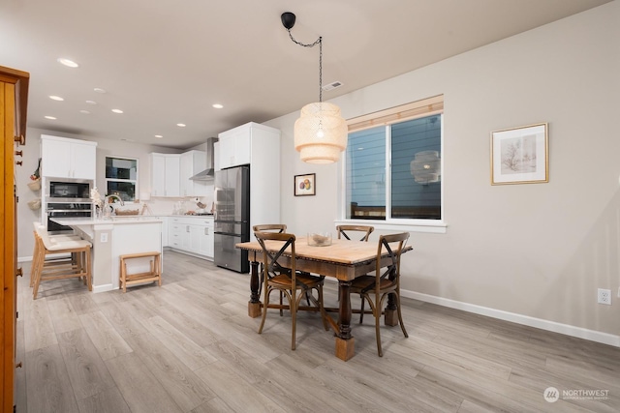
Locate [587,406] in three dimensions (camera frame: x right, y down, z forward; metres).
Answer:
(1.58, 1.14, 1.60)

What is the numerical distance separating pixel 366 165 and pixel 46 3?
11.9 ft

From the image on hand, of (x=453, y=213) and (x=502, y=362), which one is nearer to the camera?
(x=502, y=362)

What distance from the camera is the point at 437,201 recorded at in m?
3.38

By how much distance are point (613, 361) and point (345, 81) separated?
3640mm

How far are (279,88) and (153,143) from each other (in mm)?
4858

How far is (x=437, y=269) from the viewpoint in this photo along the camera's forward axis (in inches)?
126

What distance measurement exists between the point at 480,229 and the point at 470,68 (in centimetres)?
170

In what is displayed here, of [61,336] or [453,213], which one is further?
[453,213]

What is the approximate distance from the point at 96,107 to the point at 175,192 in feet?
10.0

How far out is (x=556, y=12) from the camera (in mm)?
2361

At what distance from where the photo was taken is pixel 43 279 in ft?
11.1

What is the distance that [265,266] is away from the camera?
2.38m

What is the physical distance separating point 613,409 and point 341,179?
332cm

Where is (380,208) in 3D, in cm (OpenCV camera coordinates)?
(98, 3, 392)

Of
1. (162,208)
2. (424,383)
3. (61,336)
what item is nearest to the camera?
(424,383)

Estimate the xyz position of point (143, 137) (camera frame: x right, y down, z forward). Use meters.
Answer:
(-3.85, -1.59, 6.50)

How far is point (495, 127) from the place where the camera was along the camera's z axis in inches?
110

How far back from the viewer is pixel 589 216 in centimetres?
235

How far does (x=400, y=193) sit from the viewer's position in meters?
3.71

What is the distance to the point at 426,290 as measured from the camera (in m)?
3.28

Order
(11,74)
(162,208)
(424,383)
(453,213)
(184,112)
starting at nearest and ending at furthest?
(11,74)
(424,383)
(453,213)
(184,112)
(162,208)

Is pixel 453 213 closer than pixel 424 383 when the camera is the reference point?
No
